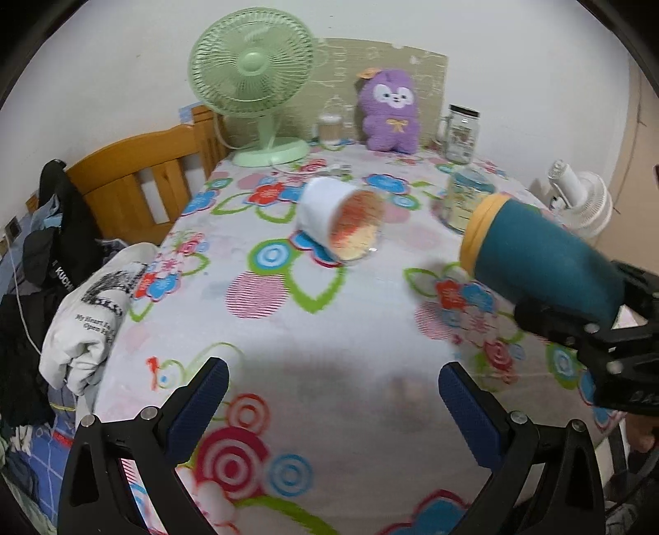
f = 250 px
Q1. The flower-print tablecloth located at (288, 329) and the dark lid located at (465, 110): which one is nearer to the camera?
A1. The flower-print tablecloth.

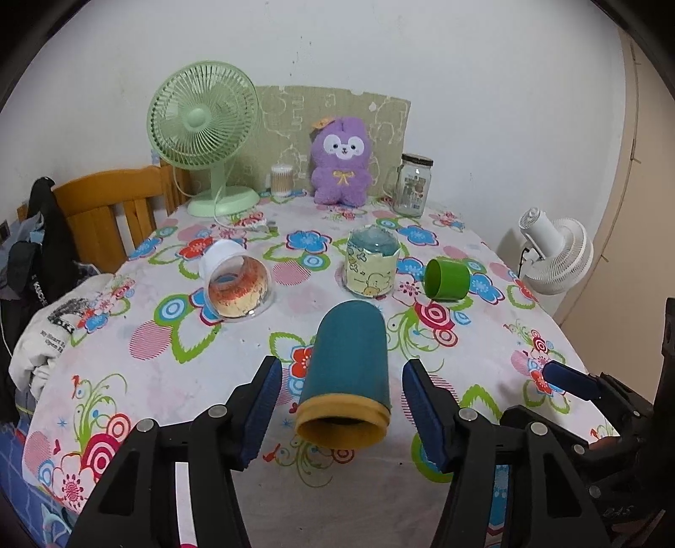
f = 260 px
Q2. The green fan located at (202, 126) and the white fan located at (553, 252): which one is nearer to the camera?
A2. The green fan.

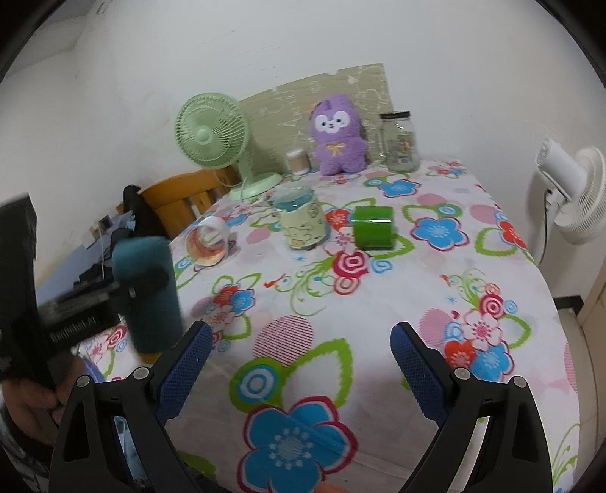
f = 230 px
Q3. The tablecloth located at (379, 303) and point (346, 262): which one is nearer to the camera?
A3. The tablecloth located at (379, 303).

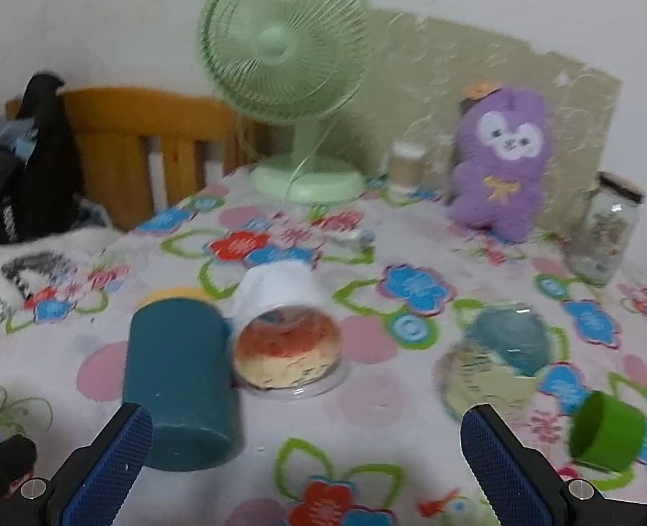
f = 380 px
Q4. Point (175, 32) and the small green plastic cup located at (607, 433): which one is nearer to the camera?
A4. The small green plastic cup located at (607, 433).

